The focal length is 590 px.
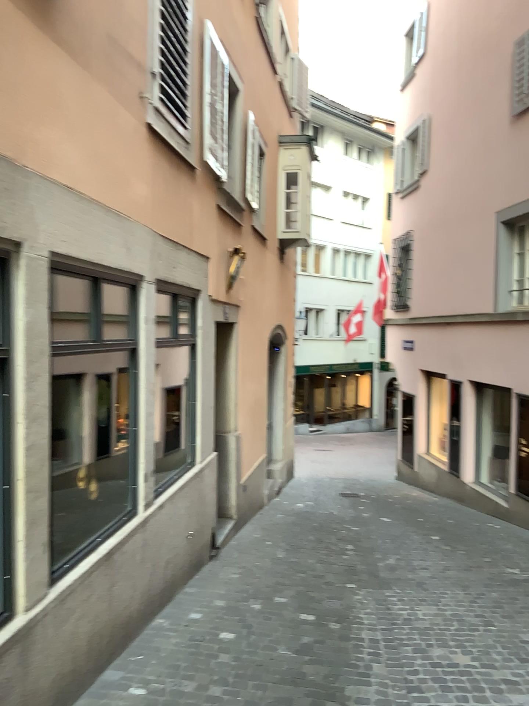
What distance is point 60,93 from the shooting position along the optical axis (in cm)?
291

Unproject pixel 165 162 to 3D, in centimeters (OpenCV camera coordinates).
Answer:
(-76, -142, 446)

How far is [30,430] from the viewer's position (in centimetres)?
269

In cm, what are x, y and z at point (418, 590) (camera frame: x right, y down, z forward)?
(129, 202, 499)

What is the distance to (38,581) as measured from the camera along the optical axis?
2785 mm

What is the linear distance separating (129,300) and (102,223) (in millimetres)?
696

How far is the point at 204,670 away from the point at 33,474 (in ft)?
5.70

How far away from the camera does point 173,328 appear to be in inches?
188

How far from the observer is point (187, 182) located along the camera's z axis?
16.1 feet

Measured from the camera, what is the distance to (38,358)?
2707 millimetres

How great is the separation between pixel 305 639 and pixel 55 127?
11.6 feet

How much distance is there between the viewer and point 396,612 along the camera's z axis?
454 cm

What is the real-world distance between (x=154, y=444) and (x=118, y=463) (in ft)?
1.93

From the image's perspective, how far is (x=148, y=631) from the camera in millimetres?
4047

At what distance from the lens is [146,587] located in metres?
4.15

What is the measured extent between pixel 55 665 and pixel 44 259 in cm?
198

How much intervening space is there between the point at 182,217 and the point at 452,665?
3.74 m

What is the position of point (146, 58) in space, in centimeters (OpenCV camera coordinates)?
(-81, -199, 403)
